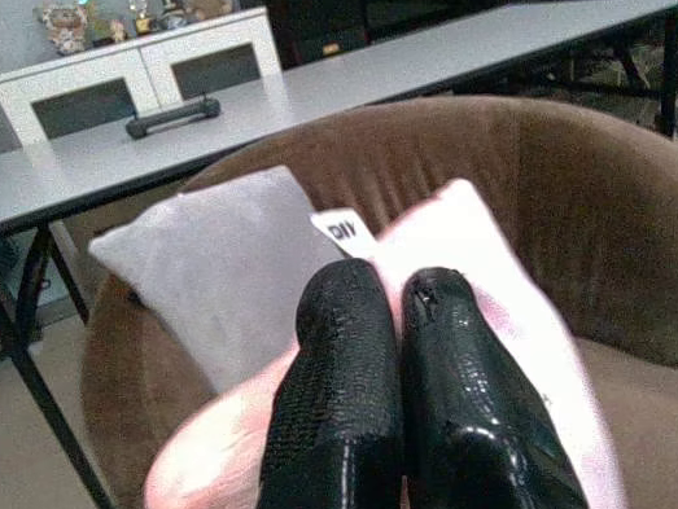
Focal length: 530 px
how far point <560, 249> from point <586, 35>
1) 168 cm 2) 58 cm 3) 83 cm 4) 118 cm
2
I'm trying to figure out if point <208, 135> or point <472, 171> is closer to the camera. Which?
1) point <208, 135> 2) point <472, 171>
2
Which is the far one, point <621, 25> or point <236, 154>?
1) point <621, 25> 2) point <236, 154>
1
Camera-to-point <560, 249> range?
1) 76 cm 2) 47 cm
1
